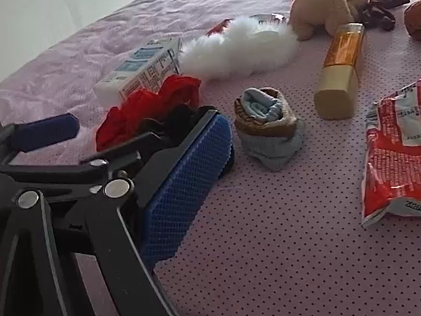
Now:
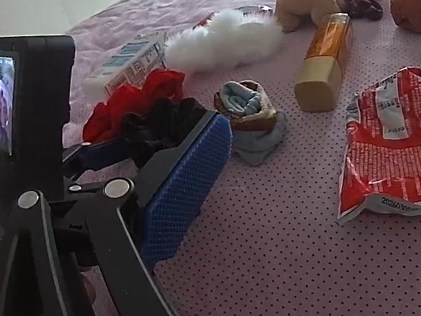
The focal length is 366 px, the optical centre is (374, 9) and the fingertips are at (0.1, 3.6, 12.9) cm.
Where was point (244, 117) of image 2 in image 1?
[266, 123]
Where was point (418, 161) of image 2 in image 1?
out of view
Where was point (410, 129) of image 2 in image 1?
out of view
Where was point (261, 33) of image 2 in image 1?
[276, 41]
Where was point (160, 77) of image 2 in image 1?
[177, 83]
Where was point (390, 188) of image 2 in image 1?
[412, 192]
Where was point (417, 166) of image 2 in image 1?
out of view
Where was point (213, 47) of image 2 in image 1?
[228, 55]
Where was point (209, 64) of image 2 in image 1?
[224, 71]
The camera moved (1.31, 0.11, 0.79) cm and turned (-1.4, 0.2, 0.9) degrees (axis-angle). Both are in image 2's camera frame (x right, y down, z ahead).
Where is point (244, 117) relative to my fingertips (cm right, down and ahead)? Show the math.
Match in image 1: (266, 123)
Lens distortion: too large to triangulate
Estimated depth ≈ 22.0 cm
Right of the camera ≈ -8.5 cm
Down from the camera ≈ 7.0 cm
Offset = (right, down, depth) − fingertips = (-8.5, 7.0, 22.0) − (0.1, 3.6, 12.9) = (-8.6, 3.4, 9.1) cm
Between the fingers? no
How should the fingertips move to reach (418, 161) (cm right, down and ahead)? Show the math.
Match in image 1: out of view, so can't triangulate
Estimated depth ≈ 19.4 cm
Right of the camera ≈ 2.5 cm
Down from the camera ≈ 8.6 cm
Offset = (right, down, depth) − fingertips = (2.5, 8.6, 19.4) − (0.1, 3.6, 12.9) = (2.4, 5.0, 6.5) cm
Between the fingers? no
